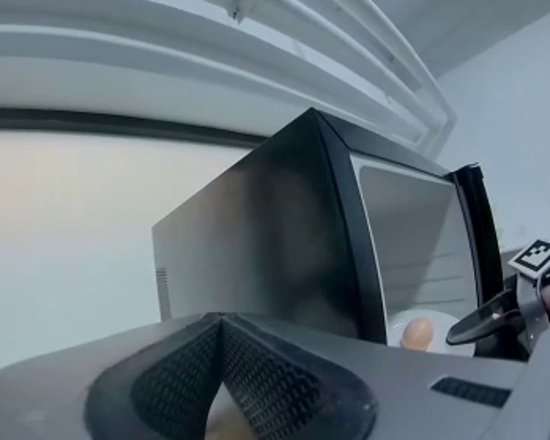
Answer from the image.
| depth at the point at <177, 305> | 0.271 m |
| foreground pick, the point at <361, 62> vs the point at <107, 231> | the point at <107, 231> |
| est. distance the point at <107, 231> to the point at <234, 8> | 0.932 m |
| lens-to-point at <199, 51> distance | 0.787 m |
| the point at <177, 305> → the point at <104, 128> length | 0.860 m |
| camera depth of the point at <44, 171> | 0.588 m |
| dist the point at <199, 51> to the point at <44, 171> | 0.771 m |
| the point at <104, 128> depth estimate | 0.741 m |
